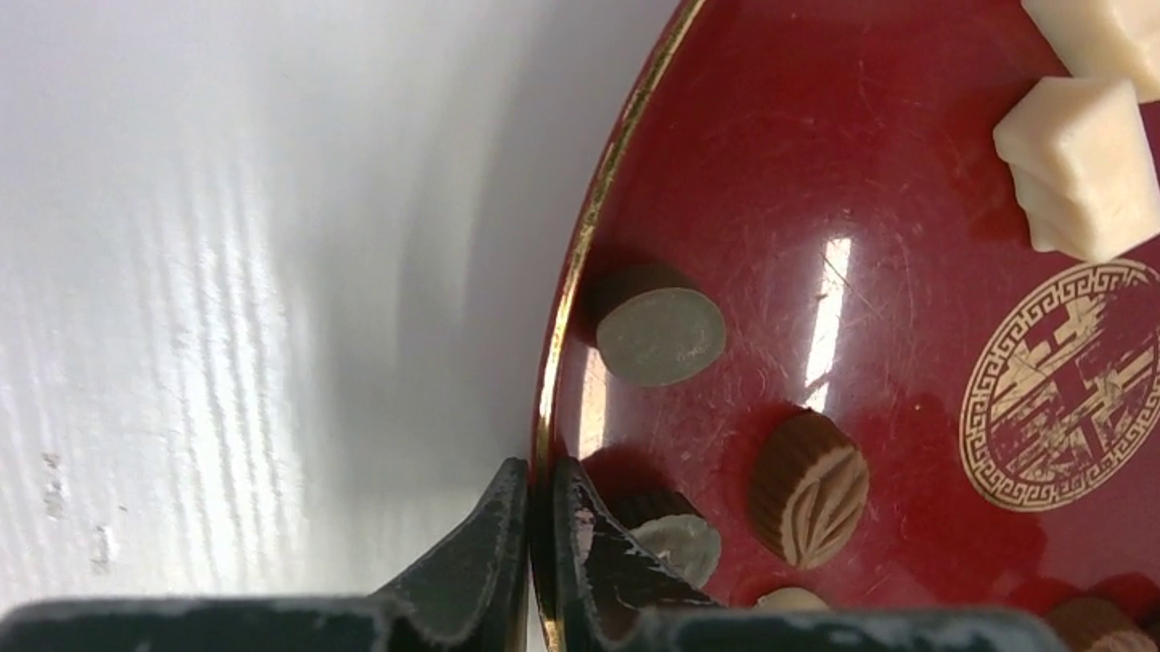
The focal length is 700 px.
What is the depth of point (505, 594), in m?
0.078
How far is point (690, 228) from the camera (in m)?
0.132
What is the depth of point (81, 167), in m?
0.108
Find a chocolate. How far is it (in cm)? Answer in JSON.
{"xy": [812, 464], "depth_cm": 14.4}
